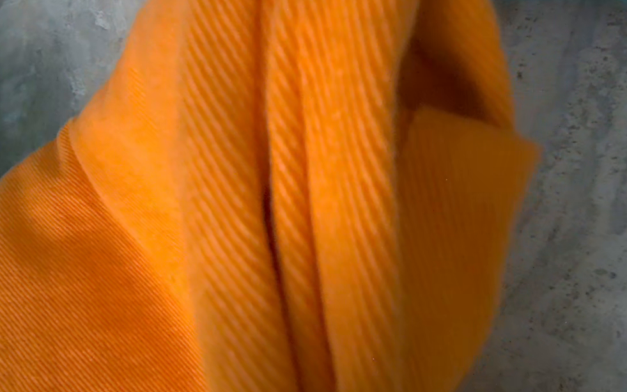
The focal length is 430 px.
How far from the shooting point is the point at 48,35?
10.18 inches

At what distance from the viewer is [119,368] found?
148 mm

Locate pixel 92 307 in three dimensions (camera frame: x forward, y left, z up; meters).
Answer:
(0.156, 0.078, -0.036)

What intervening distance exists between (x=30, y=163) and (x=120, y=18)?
0.090m

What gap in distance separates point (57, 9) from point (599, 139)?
0.946ft

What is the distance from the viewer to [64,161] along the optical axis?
0.163 metres

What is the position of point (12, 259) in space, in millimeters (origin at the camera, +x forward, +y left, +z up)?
(169, 116, -22)

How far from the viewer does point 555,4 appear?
0.127 metres

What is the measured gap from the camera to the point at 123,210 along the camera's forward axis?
0.428ft

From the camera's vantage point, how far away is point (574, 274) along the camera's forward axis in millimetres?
133

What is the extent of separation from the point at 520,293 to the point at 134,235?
4.76 inches

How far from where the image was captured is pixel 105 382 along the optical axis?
14.9 cm

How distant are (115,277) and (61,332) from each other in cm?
3.0

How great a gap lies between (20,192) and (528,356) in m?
0.199

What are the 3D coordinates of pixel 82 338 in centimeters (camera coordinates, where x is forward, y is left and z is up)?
(15.6, 8.1, -4.5)

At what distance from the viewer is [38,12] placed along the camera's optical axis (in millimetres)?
262

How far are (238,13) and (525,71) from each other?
10.7 centimetres

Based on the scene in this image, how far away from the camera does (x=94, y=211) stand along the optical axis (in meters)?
0.155
